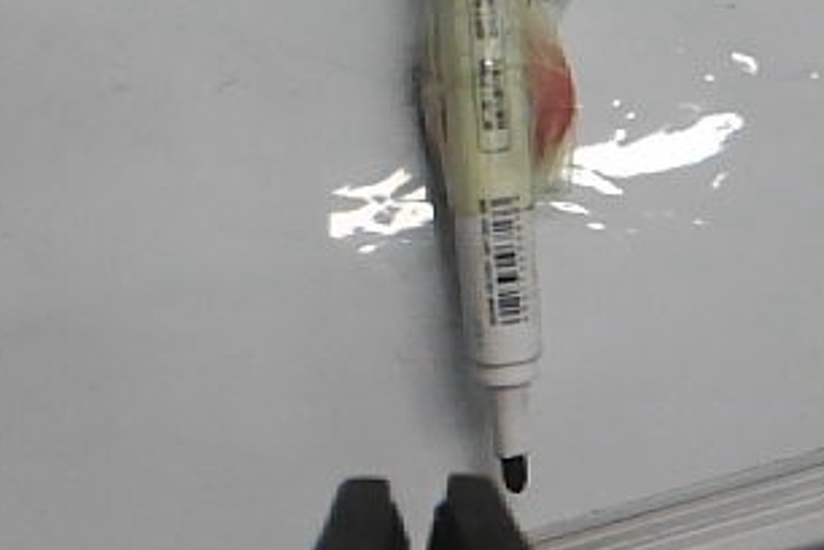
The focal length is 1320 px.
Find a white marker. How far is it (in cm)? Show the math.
Pixel: (475, 60)
Edge pixels: (441, 123), (529, 116)
Size in pixels = √((529 - 441)² + (123 - 116)²) = 88 px
Actual size ≈ 1.7 cm
Depth = focal length · actual size / size in pixels = 1320 · 1.7 / 88 = 25.5 cm
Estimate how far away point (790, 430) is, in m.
0.278
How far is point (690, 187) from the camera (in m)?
0.274
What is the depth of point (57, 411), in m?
0.261
